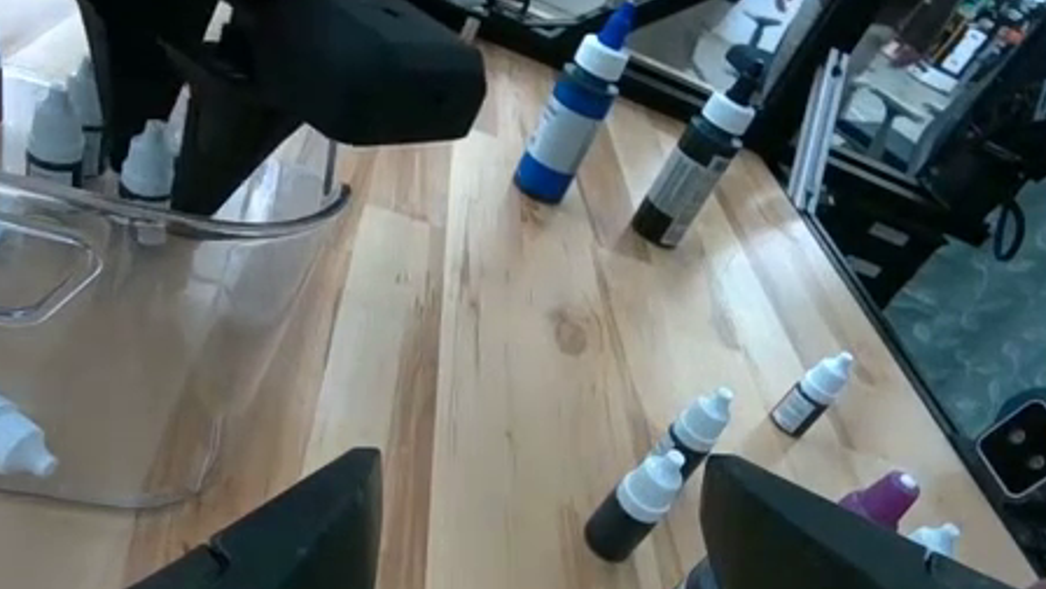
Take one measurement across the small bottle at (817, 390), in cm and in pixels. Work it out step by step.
True size ≈ 4.9 cm
Endpoints: (780, 428), (851, 357)
Size in the image = √((851 - 780)² + (428 - 357)²) = 100 px
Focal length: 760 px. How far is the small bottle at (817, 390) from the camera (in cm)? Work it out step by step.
Distance from the camera = focal length · true size / size in the image = 760 · 4.9 / 100 = 37.2 cm
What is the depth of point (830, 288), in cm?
54.5
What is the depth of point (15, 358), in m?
0.233
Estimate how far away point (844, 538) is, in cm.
7.7
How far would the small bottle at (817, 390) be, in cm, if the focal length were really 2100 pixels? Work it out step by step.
Distance from the camera = focal length · true size / size in the image = 2100 · 4.9 / 100 = 102.9 cm
